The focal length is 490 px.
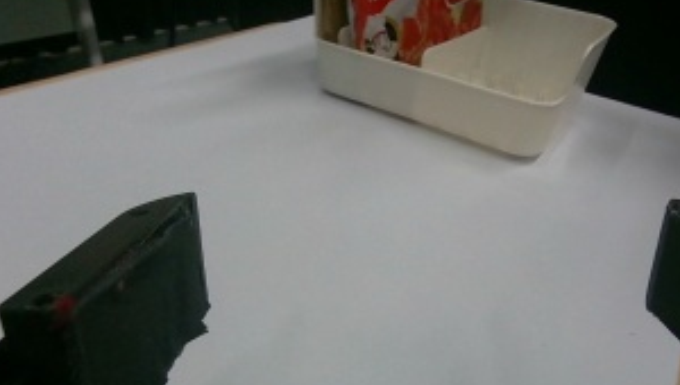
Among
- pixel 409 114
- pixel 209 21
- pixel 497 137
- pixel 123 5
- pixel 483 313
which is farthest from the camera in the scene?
pixel 209 21

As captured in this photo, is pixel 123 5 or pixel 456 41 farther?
pixel 123 5

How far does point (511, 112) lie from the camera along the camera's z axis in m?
0.357

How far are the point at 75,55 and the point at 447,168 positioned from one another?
2.205 m

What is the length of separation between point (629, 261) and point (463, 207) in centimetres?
10.6

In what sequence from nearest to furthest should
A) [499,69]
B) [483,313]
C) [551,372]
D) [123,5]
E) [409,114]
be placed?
[551,372] < [483,313] < [409,114] < [499,69] < [123,5]

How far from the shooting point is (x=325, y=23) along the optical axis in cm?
43.7

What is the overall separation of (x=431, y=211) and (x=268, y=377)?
15.4 centimetres

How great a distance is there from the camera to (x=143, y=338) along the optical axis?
0.077 metres

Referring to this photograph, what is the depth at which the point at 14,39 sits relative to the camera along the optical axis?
5.344 feet

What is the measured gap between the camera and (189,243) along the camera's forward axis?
0.300ft

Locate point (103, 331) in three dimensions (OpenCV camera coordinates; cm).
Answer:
(-3.1, 1.8, 6.7)

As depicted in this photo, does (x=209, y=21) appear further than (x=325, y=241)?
Yes

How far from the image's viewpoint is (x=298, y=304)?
0.246m

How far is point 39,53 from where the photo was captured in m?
2.103

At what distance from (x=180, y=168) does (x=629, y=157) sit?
0.357 metres

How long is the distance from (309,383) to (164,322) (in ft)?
0.463

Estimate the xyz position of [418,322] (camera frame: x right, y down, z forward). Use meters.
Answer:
(0.039, 0.064, 0.240)

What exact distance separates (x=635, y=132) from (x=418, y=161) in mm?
231

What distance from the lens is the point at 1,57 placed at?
2.016 m

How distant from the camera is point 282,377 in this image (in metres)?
0.212

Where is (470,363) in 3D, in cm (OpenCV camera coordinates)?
(6.0, 7.9, 22.1)

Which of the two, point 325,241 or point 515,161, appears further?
point 515,161
